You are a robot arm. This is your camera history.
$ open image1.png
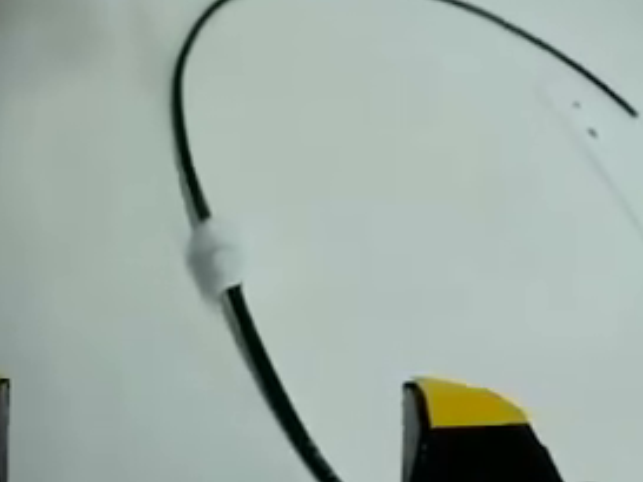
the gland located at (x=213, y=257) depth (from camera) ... 231 millimeters.
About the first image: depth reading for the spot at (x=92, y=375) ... 187 millimeters.
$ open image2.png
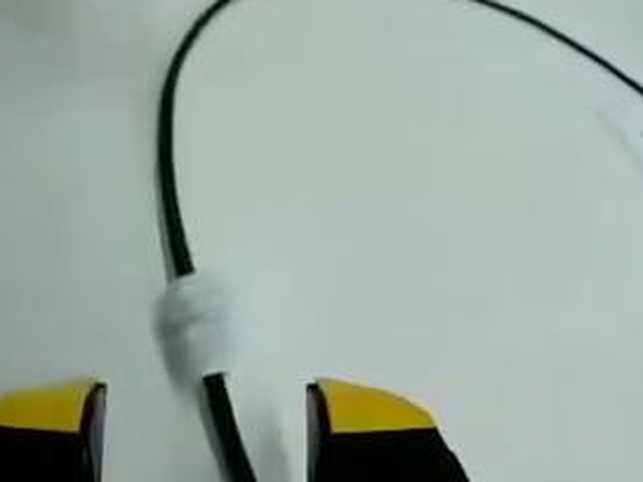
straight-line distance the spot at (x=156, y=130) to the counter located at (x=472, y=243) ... 153 millimeters.
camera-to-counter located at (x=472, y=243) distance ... 220 millimeters.
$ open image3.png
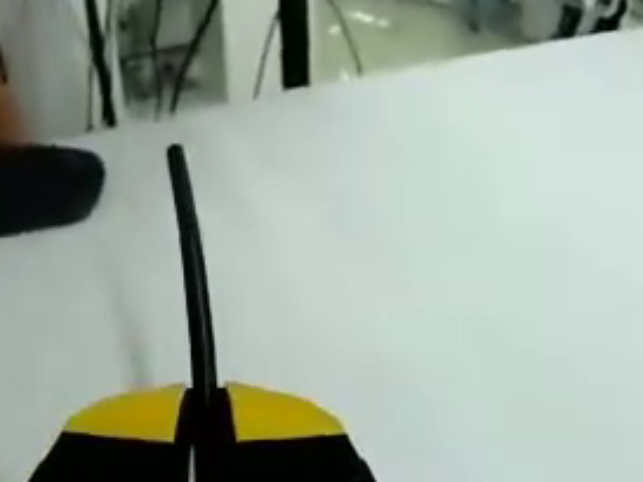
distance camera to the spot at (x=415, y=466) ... 158 millimeters.
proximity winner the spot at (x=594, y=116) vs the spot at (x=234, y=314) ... The spot at (x=234, y=314).
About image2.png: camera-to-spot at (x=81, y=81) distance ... 221 millimeters.
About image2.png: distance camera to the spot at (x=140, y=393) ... 147 millimeters.
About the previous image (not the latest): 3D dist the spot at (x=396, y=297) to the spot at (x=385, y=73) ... 147 millimeters.
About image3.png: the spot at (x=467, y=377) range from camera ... 188 millimeters.
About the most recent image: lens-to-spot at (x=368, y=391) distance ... 183 millimeters.
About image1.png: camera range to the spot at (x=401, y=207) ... 281 millimeters.
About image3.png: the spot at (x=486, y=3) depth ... 3166 millimeters.
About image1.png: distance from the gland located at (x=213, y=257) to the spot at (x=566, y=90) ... 362 millimeters.
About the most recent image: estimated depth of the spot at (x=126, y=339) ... 191 millimeters.
